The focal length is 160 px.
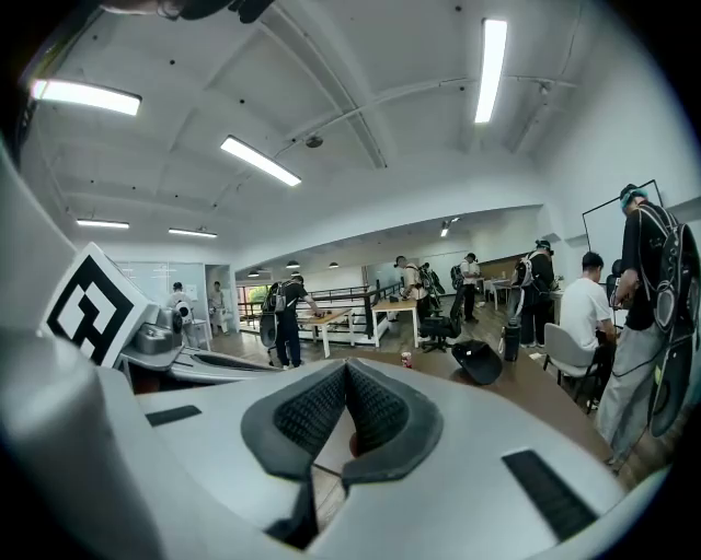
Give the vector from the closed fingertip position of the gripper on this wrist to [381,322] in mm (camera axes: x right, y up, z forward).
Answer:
(853, -1097, 3969)

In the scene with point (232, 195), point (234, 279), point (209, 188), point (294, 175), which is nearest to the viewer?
point (294, 175)

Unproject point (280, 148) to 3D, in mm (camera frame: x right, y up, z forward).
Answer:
(-1127, 2159, 2230)

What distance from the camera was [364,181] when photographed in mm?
2985

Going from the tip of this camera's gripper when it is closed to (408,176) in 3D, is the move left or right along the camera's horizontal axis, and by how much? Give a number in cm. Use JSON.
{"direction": "right", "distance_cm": 109.2}

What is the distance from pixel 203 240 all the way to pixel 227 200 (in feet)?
5.89

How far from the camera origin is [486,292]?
4.82m

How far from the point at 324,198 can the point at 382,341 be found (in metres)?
3.22

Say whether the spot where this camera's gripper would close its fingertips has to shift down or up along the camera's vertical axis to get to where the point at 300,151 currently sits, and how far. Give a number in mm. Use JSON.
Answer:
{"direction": "up", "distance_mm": 2226}

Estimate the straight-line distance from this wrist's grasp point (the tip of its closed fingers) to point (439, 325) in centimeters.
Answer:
241.8

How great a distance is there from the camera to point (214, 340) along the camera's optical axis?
3.83m

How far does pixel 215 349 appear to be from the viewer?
3191mm

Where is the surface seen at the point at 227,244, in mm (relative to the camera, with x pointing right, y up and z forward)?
(-3979, 1075, 4665)

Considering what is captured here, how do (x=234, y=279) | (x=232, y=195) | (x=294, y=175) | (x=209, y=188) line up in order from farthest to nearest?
(x=234, y=279) → (x=232, y=195) → (x=209, y=188) → (x=294, y=175)

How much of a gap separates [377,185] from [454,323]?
8.859ft

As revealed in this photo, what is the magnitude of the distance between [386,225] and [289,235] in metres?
2.30

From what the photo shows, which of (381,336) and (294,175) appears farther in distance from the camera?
(381,336)

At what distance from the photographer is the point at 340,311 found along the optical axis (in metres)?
2.90

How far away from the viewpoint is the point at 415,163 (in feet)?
8.40

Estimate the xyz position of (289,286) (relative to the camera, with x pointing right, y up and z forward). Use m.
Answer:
(-0.809, -0.123, 2.196)

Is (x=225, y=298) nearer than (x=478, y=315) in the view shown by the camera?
No

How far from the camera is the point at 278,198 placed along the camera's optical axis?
3.69 metres

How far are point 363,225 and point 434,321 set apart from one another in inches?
80.90

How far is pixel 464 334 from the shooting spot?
2663mm

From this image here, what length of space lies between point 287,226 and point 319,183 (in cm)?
129.4

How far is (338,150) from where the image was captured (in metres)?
2.47

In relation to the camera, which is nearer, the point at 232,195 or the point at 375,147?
the point at 375,147
